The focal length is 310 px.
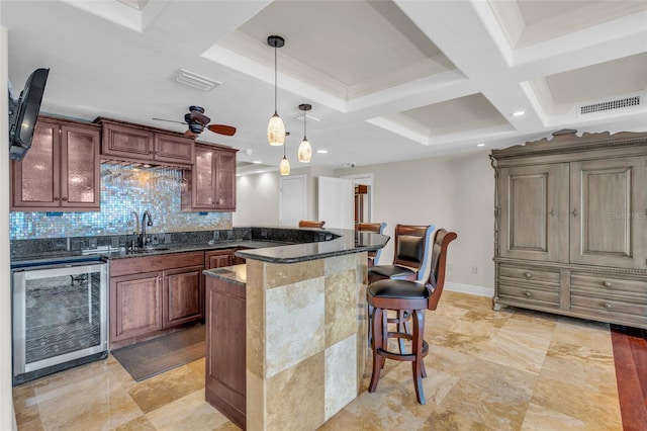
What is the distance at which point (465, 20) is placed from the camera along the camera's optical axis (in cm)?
163

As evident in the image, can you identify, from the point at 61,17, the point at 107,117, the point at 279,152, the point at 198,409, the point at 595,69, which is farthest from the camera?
the point at 279,152

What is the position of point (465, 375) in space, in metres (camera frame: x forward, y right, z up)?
(2.50, 1.14, -1.29)

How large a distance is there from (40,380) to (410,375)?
291 cm

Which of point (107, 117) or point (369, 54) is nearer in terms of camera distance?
point (369, 54)

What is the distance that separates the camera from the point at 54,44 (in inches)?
71.4

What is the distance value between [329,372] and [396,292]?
26.4 inches

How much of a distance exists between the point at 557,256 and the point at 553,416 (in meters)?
2.28

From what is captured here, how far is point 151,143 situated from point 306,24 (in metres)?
2.40

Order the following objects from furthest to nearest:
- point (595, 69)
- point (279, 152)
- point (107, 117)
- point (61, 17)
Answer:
point (279, 152) → point (107, 117) → point (595, 69) → point (61, 17)

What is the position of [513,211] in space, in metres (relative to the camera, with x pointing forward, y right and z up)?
(4.01, 2.44, 0.05)

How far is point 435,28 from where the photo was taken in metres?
1.70

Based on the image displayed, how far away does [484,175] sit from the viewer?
4820mm

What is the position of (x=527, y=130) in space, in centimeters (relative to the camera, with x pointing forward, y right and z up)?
(375, 245, 103)

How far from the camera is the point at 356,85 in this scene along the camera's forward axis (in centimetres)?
286

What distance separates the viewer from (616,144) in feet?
11.0

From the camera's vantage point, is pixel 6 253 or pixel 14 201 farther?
pixel 14 201

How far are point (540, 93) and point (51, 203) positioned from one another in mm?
4808

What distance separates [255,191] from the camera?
765 cm

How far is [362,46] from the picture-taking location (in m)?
2.25

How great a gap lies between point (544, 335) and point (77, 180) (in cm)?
507

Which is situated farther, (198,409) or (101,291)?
(101,291)

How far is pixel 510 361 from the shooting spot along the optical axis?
2.75 m
